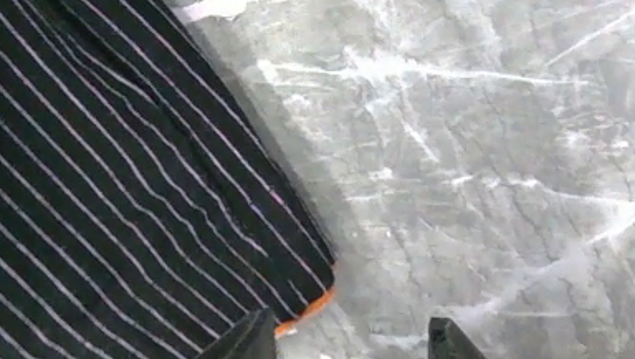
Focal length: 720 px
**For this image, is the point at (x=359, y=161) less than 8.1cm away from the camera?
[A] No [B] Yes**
[A] No

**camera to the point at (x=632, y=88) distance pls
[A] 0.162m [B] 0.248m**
[A] 0.162m

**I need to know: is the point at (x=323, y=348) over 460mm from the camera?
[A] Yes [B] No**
[B] No

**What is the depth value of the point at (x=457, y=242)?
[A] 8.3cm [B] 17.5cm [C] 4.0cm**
[B] 17.5cm

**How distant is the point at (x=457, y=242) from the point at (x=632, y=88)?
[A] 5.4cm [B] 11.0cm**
[A] 5.4cm

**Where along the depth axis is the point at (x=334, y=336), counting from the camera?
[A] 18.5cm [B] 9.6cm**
[A] 18.5cm

